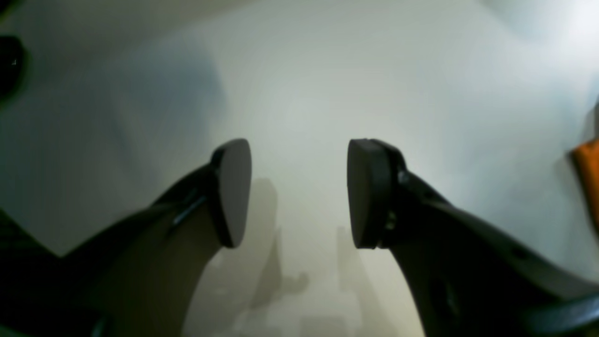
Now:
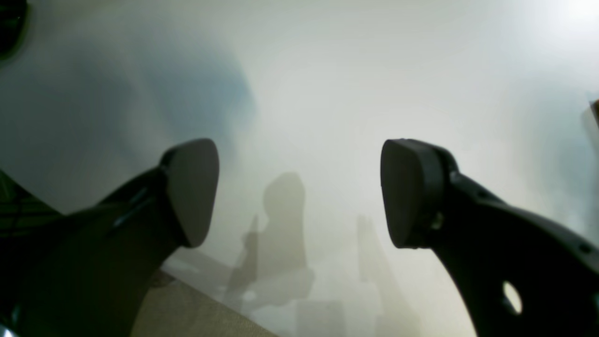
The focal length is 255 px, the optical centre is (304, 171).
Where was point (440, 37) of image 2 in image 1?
[412, 89]
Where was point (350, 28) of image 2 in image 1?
[328, 80]
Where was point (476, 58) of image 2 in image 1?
[446, 109]
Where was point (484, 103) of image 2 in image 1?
[453, 151]
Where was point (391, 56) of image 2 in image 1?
[366, 106]
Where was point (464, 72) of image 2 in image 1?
[435, 122]
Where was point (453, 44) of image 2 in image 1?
[424, 95]
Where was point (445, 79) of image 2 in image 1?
[417, 128]
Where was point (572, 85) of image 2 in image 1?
[537, 135]
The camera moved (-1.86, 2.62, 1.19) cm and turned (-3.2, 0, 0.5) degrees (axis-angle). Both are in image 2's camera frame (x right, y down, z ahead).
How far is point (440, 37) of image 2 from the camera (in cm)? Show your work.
Same point in image 1: (412, 89)
Lens distortion: small
With the camera's turn undone = (412, 89) rotated by (3.2, 0, -0.5) degrees = (413, 72)
Disparity in y = 72 - 37 = 35 px
Pixels from centre = 72 - 171 = -99 px
Depth = (focal length · move down - pixels from centre · move ahead) / disparity = (255 · 2.62 - (-99) · 1.19) / 35 = (668.1 - (-117.81)) / 35 = 785.91 / 35 = 22.5 cm
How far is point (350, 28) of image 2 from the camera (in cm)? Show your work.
Same point in image 1: (328, 80)
Lens distortion: small
With the camera's turn undone = (328, 80) rotated by (3.2, 0, -0.5) degrees = (328, 63)
Disparity in y = 63 - 28 = 35 px
Pixels from centre = 63 - 171 = -108 px
Depth = (focal length · move down - pixels from centre · move ahead) / disparity = (255 · 2.62 - (-108) · 1.19) / 35 = (668.1 - (-128.52)) / 35 = 796.62 / 35 = 22.8 cm
